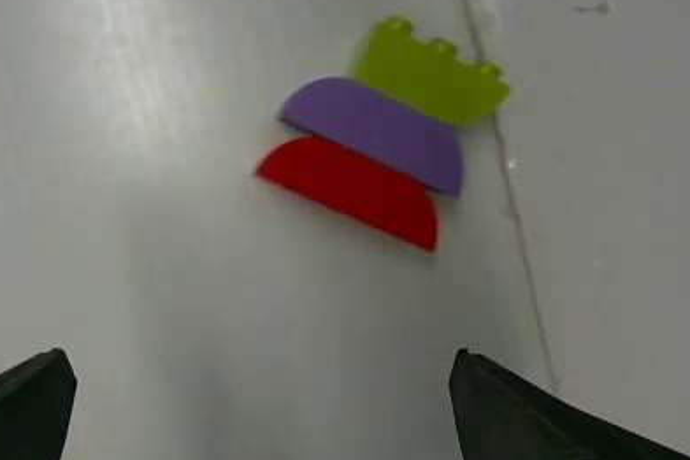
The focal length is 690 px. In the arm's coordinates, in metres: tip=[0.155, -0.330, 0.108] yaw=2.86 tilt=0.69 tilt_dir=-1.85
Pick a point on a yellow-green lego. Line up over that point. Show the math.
Yellow-green lego: pixel (422, 74)
Spot straight below the gripper: (271, 285)
Gap right in the image ~ 0.048 m
Gap up in the image ~ 0.071 m
Image right, in the arm's axes = (cos(yaw), sin(yaw)) = (cos(2.86), sin(2.86)) = (-0.961, 0.278)
Image up, in the arm's axes = (-sin(yaw), cos(yaw)) = (-0.278, -0.961)
Move = gap right * image right + gap up * image up = 0.048 * (-0.961, 0.278) + 0.071 * (-0.278, -0.961) = (-0.066, -0.055) m
New position = tip + move = (0.155, -0.330) + (-0.066, -0.055) = (0.089, -0.385) m
Distance to move = sqrt((-0.066)**2 + (-0.055)**2) = 0.086 m
Lined up before the move (within 0.02 m)? 0.086 >= 0.02, so no
